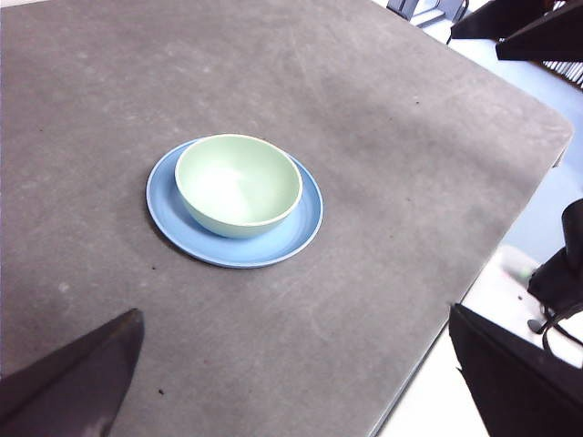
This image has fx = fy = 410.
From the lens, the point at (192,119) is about 58 centimetres away.
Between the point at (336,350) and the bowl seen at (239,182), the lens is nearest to the point at (336,350).
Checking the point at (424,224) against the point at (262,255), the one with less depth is the point at (262,255).
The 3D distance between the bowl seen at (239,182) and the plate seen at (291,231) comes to 9 centimetres.
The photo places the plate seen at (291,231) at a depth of 48 centimetres.
